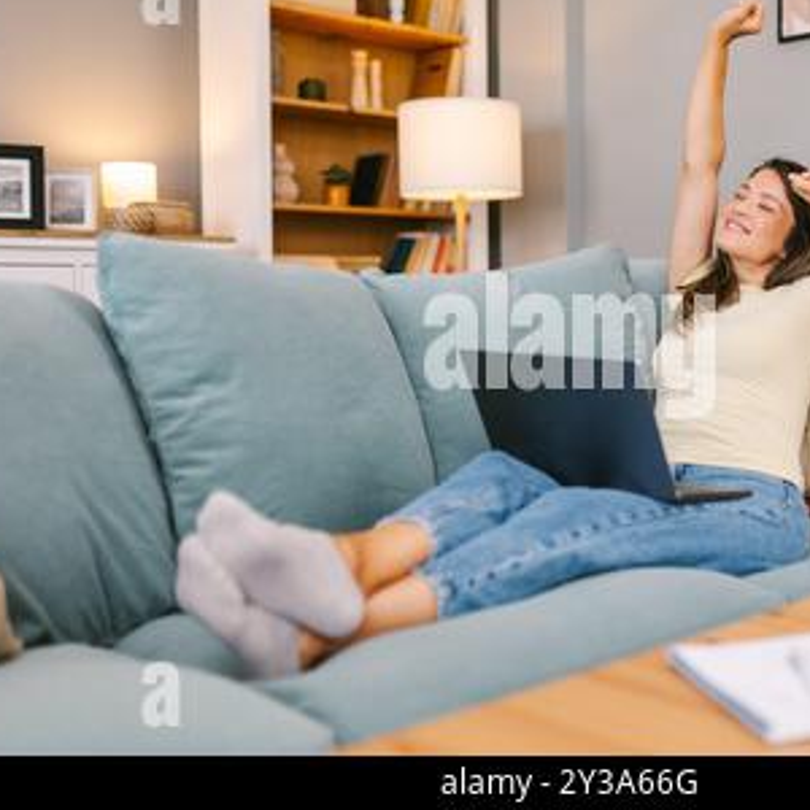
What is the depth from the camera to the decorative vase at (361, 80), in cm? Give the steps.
Edges: (359, 49), (359, 110)
Physical span across the view ≈ 22.6 cm
Span in pixels = 110 − 49 = 61 px
Focal length ≈ 1170 px
Depth = focal length × physical span / span in pixels = 1170 × 22.6 / 61 = 433.5 cm
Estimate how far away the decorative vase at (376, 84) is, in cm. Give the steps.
Edges: (375, 58), (376, 110)
Physical span across the view ≈ 19.7 cm
Span in pixels = √((376 − 375)² + (110 − 58)²) = 52 px
Depth = focal length × physical span / span in pixels = 1170 × 19.7 / 52 = 443.2 cm
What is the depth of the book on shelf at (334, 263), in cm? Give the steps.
Edges: (275, 261), (380, 264)
Physical span across the view ≈ 37.3 cm
Span in pixels = √((380 − 275)² + (264 − 261)²) = 105 px
Depth = focal length × physical span / span in pixels = 1170 × 37.3 / 105 = 415.6 cm
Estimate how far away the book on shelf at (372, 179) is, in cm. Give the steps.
Edges: (373, 152), (364, 207)
Physical span across the view ≈ 20.6 cm
Span in pixels = √((373 − 364)² + (207 − 152)²) = 56 px
Depth = focal length × physical span / span in pixels = 1170 × 20.6 / 56 = 430.4 cm
